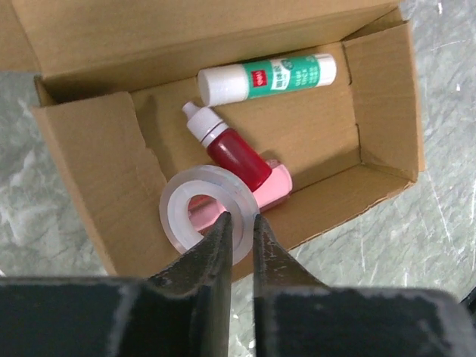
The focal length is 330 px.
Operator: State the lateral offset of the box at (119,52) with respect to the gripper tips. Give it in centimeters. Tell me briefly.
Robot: About 4.4cm to the left.
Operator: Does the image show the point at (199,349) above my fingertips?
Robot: No.
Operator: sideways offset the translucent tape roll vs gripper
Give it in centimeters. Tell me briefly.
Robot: It's 1.6cm to the left.
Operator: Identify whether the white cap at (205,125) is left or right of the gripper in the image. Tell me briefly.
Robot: Left for the white cap at (205,125).
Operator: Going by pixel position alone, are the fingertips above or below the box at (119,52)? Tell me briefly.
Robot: In the image, the fingertips are below the box at (119,52).
